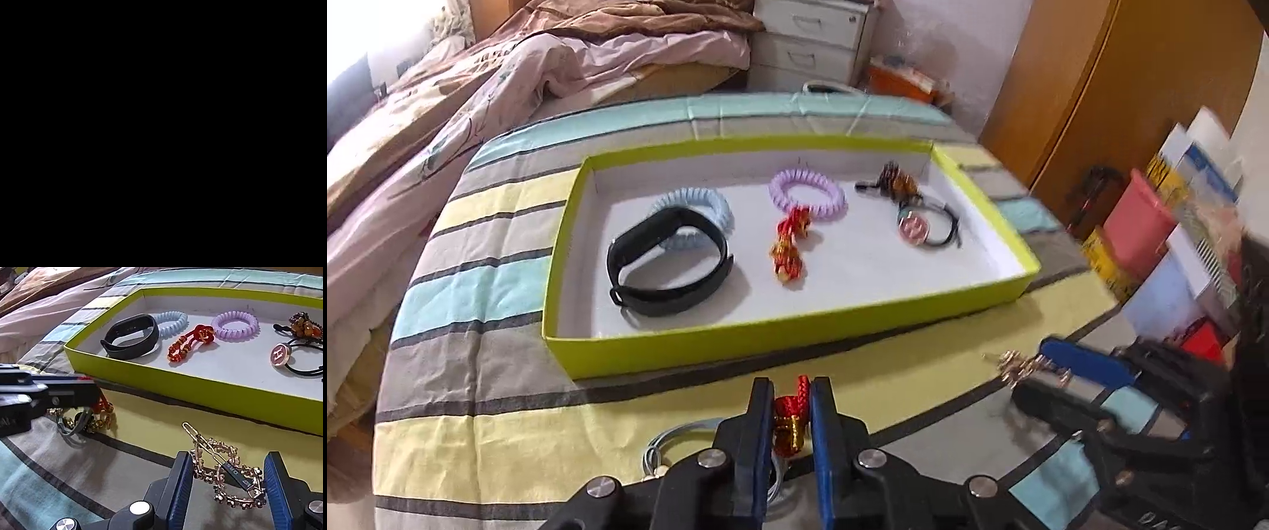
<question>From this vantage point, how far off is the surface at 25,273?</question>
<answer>The camera is 2.113 metres from the surface at 25,273.</answer>
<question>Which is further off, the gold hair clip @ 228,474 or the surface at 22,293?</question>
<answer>The surface at 22,293 is further away.</answer>
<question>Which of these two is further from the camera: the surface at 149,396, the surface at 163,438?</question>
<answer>That would be the surface at 149,396.</answer>
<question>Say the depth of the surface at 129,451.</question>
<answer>It's 0.185 metres away.</answer>
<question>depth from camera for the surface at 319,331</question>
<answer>Depth: 0.202 metres.</answer>
